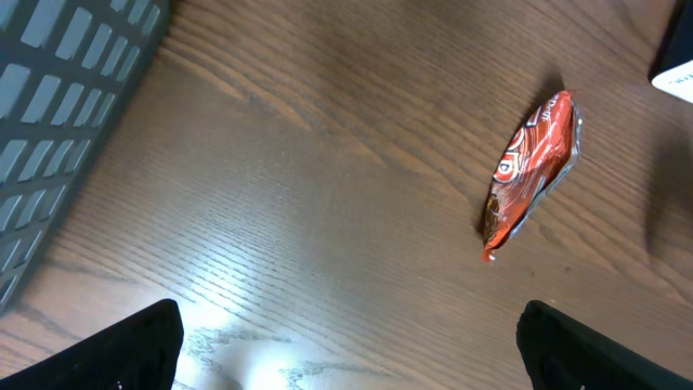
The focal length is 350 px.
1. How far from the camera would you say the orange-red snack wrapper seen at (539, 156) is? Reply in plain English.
Its depth is about 315 millimeters.
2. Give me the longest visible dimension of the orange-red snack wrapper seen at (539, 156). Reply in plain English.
Best guess, 123 millimeters.
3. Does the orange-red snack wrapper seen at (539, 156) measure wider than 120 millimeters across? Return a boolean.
false
